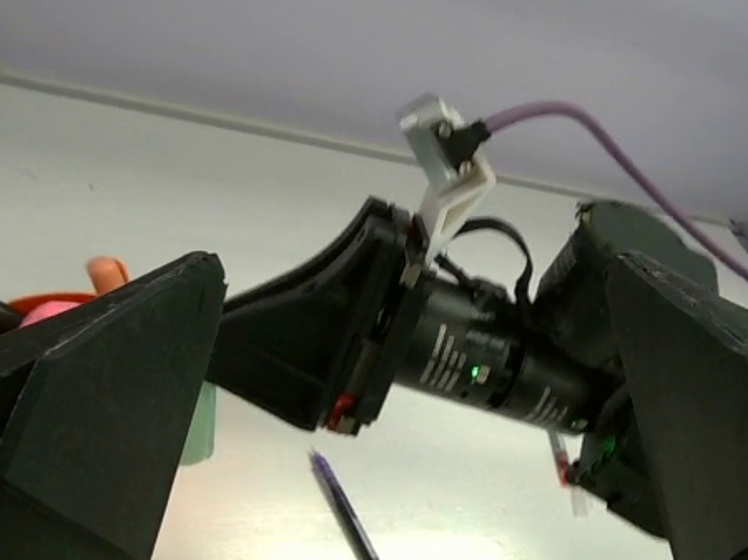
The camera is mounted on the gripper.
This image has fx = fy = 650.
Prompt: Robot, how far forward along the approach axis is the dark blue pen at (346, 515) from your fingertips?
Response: About 31 millimeters

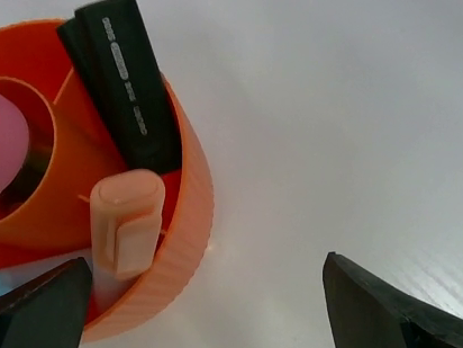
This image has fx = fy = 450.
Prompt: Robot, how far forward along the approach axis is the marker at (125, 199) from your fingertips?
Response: About 15 millimeters

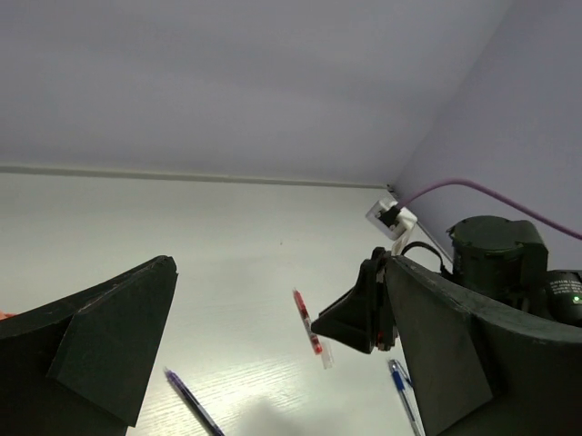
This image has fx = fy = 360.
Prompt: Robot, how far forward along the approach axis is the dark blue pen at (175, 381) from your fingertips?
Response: About 42 millimeters

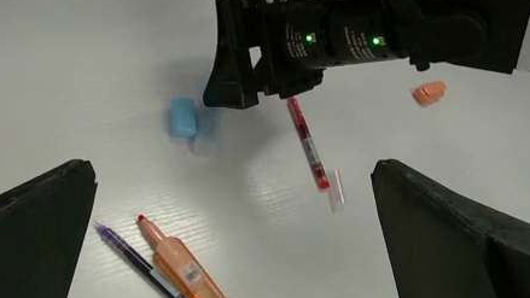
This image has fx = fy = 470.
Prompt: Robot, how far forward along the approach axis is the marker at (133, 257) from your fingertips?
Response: About 73 millimeters

